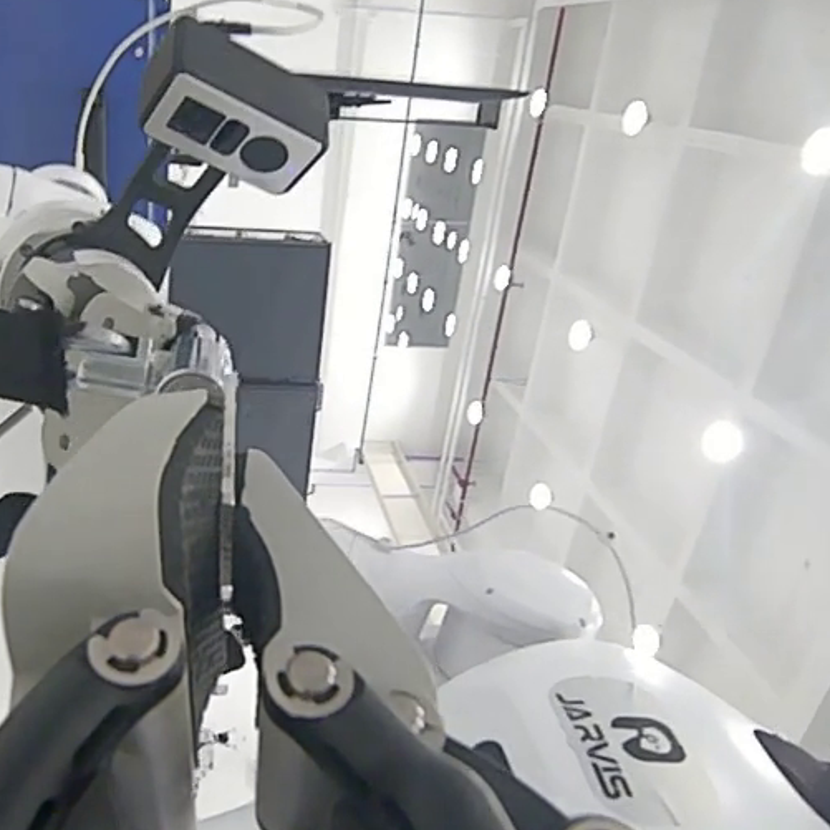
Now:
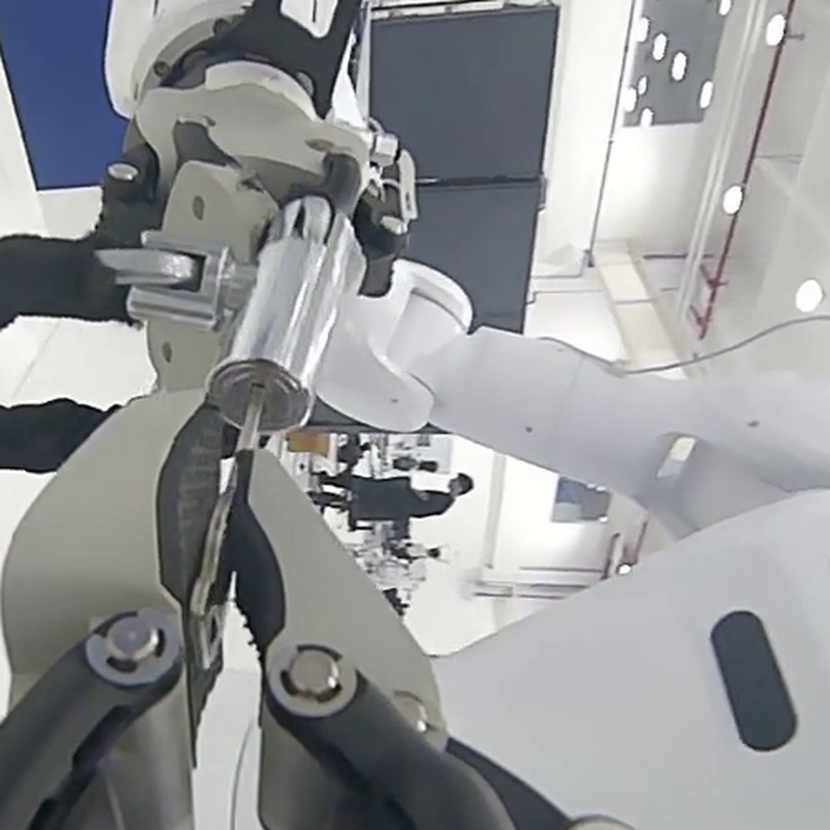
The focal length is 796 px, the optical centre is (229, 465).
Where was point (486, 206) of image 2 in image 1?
[274, 403]
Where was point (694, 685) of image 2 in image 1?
hidden
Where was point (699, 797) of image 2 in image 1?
out of view
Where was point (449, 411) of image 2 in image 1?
hidden
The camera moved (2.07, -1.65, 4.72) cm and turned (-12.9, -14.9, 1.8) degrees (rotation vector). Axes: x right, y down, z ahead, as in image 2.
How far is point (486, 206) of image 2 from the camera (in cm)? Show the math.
Same point in image 1: (274, 403)
Lens distortion: small
Without the rotation = (274, 403) rotated by (12.9, 14.9, -1.8) degrees = (493, 202)
Disparity in x = 493 - 486 = 7 px, too small to triangulate
Estimated depth ≈ 390.2 cm
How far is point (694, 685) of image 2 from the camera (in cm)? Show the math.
Same point in image 1: hidden, so can't triangulate
Estimated depth ≈ 34.4 cm
